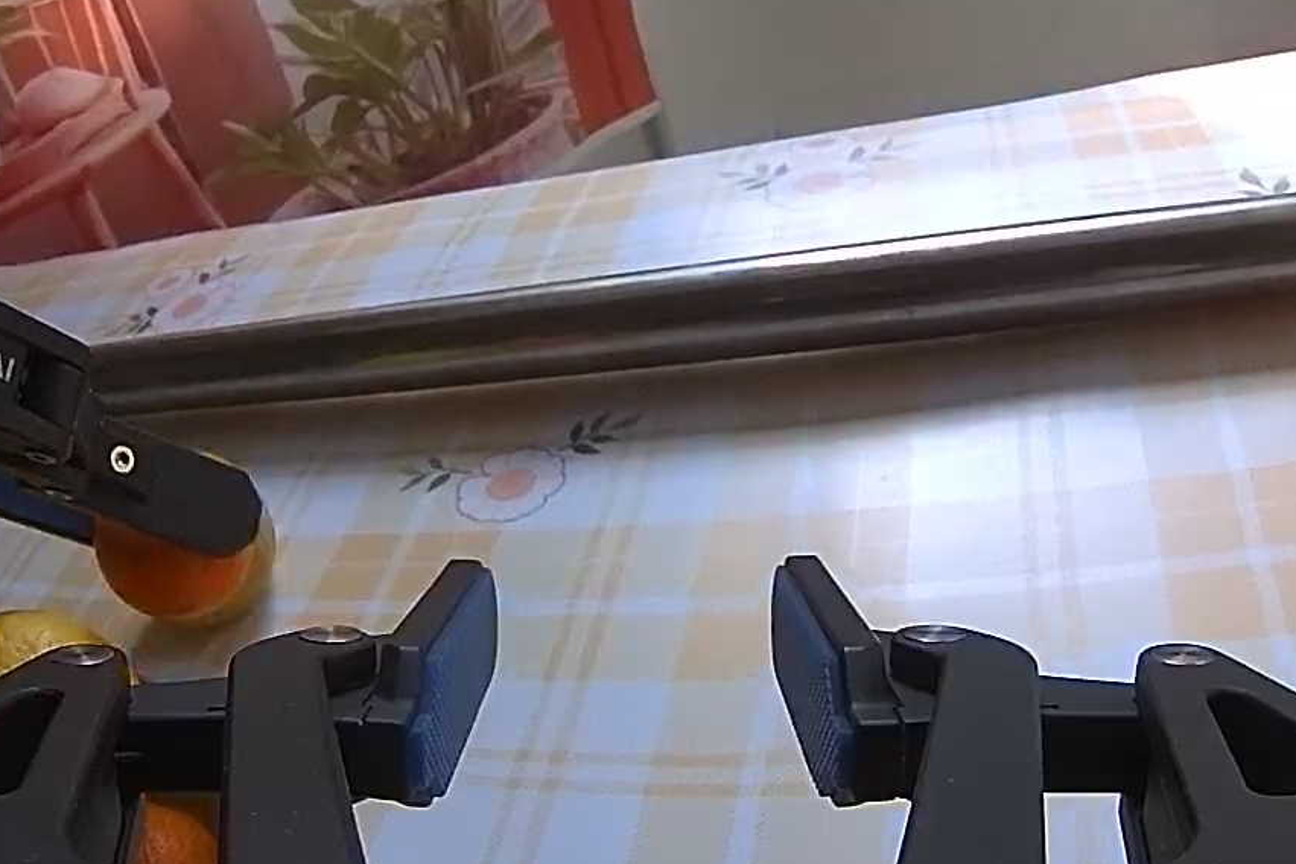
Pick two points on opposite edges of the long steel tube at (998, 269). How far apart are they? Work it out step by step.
Actual size ≈ 2.7 cm
Edge pixels: (994, 228), (1006, 331)
Size in the image = √((1006 − 994)² + (331 − 228)²) = 104 px
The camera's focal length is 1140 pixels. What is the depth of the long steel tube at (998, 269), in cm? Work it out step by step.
Distance = focal length × actual size / size in the image = 1140 × 2.7 / 104 = 29.6 cm
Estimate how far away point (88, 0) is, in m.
0.907
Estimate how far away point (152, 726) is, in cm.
8.4
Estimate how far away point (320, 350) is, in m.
0.353
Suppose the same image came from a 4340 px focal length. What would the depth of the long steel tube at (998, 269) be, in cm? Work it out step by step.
Distance = focal length × actual size / size in the image = 4340 × 2.7 / 104 = 112.7 cm
